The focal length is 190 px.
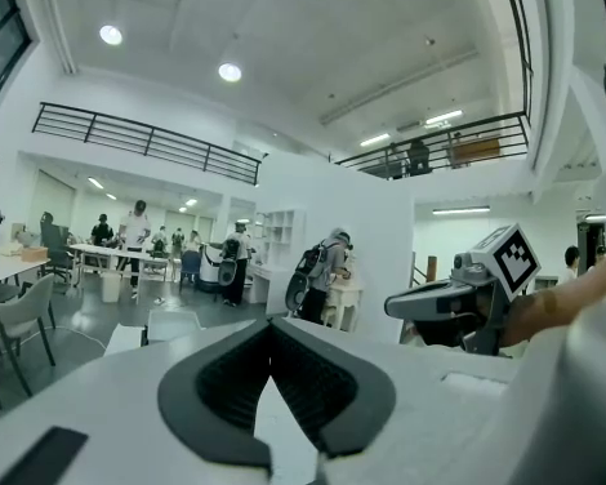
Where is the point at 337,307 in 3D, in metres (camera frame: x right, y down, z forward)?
(0.440, 0.825, 2.466)

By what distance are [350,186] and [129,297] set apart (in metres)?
4.094

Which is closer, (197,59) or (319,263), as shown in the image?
(319,263)

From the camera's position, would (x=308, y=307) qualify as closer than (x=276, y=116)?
Yes

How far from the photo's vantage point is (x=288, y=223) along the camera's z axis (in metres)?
3.712

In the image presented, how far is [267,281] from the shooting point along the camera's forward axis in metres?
3.830

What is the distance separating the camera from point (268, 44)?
134.06 inches

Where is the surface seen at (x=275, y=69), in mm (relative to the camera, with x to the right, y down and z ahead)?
(-615, -4868, 4226)

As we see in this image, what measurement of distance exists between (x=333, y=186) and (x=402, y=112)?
193.72 inches

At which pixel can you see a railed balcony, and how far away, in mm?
[143, 141], 3417 mm

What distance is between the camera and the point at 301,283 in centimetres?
259.1

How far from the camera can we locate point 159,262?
386.7 centimetres

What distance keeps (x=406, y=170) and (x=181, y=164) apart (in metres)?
5.447

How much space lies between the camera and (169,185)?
13.541 ft

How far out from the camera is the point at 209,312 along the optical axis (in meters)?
2.842

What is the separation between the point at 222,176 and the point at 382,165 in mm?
4091

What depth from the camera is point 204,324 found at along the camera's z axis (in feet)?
7.934
